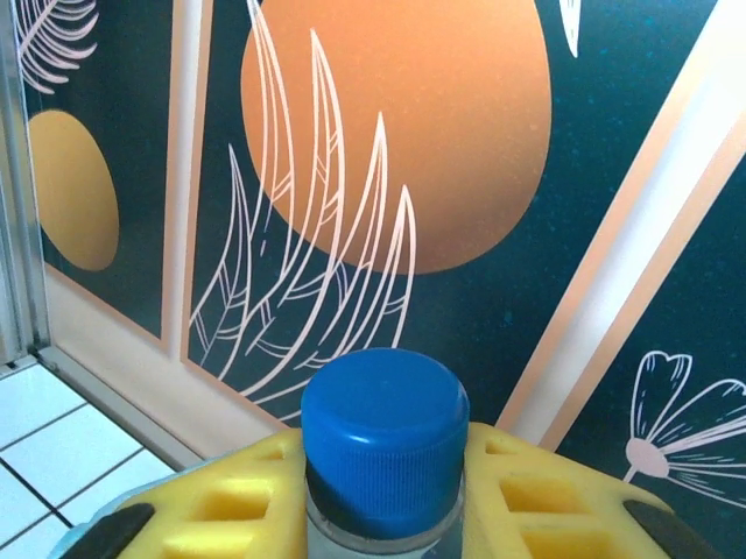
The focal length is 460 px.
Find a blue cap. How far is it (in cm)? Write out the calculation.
Pixel: (385, 447)
Endpoints: (305, 451), (463, 451)
Span in the image = 463 - 305 = 158 px
Physical span ≈ 2.6 cm
Depth = focal length · physical span / span in the image = 460 · 2.6 / 158 = 7.6 cm
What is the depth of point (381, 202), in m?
0.322
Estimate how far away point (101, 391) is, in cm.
57.3
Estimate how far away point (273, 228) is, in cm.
37.8
